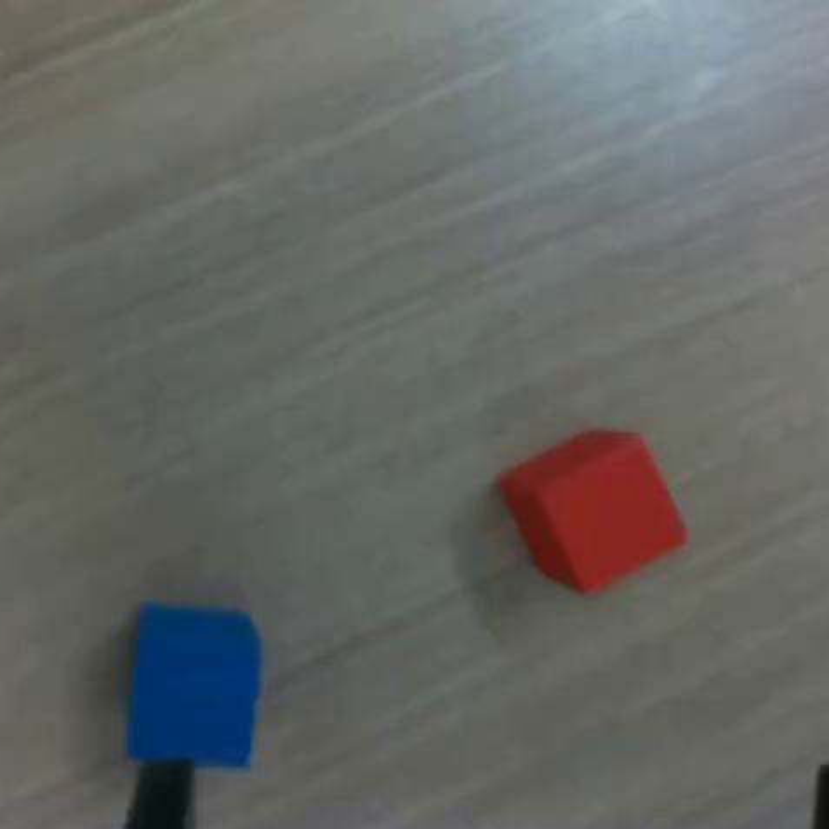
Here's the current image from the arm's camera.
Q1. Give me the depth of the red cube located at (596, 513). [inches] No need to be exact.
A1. about 9 inches

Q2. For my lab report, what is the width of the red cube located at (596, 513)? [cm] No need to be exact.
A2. about 3 centimetres

